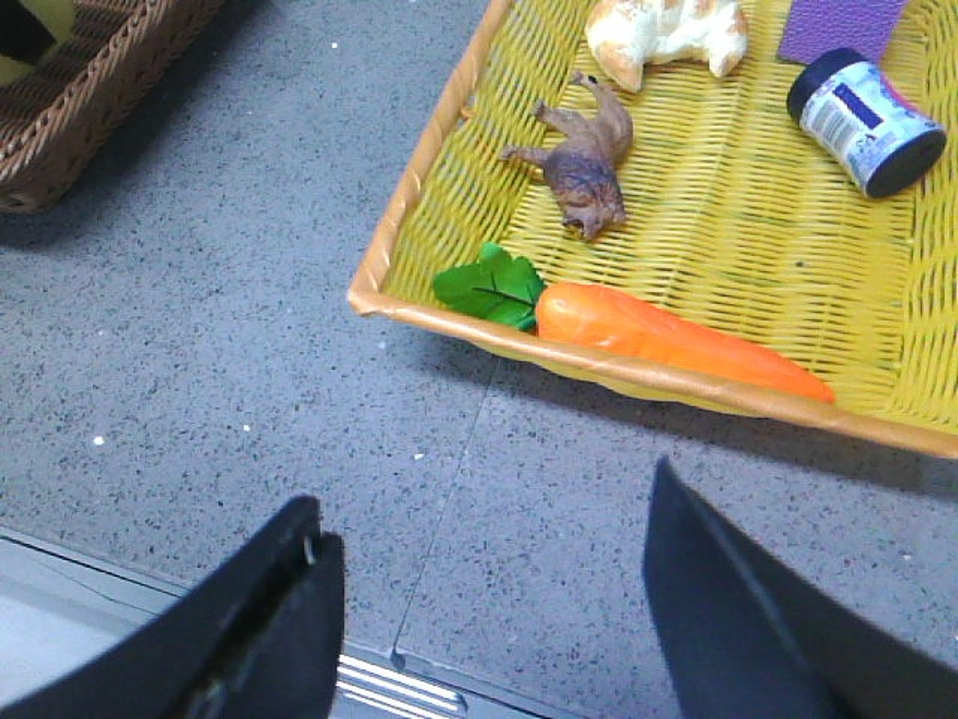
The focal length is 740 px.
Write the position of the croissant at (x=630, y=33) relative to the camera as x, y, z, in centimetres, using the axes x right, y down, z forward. [9.4, -18.5, 44.6]
